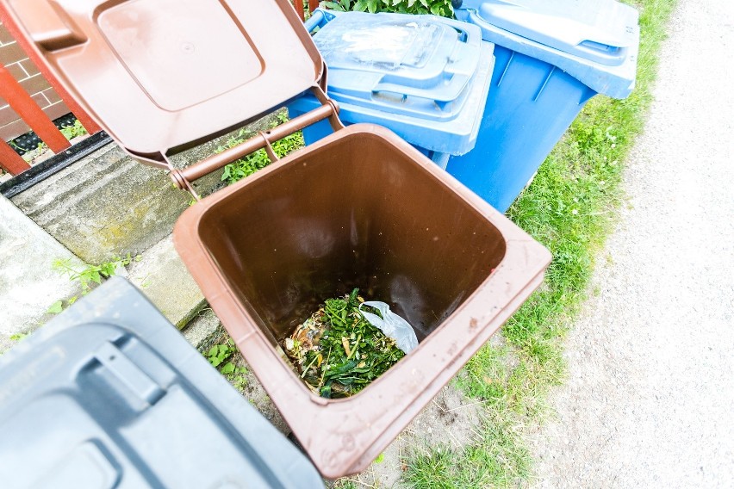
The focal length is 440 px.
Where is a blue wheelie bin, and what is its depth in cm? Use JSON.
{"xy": [403, 77], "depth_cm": 92.9}
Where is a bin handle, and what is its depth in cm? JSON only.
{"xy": [258, 142], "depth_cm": 88.8}
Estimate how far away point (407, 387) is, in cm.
63.4
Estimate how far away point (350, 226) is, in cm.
114.2
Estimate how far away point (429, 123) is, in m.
0.915
